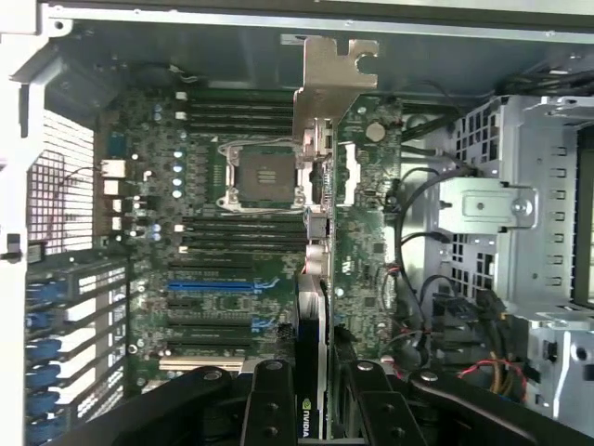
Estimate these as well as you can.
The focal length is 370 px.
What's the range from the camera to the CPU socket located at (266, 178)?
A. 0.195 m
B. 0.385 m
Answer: B. 0.385 m
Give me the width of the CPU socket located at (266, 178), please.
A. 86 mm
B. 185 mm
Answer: A. 86 mm
